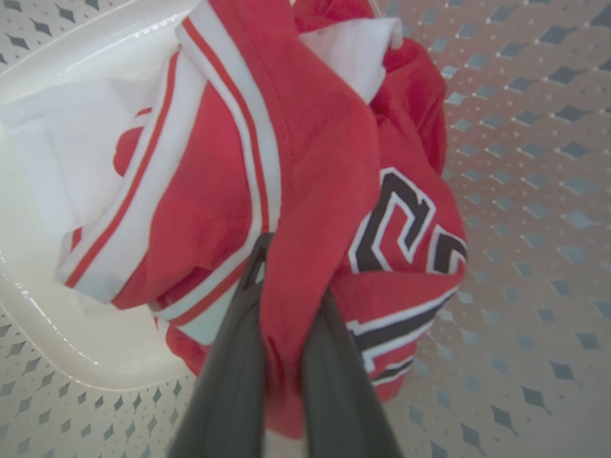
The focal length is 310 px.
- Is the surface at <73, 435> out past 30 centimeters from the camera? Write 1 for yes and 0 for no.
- 0
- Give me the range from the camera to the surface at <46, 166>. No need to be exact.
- Roughly 17 centimeters.
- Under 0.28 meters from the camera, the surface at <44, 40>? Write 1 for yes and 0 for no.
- 1
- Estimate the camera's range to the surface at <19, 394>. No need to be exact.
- The depth is 14 centimeters.
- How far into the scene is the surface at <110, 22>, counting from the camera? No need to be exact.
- Depth: 14 centimeters.
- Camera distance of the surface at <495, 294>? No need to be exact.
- Depth: 13 centimeters.
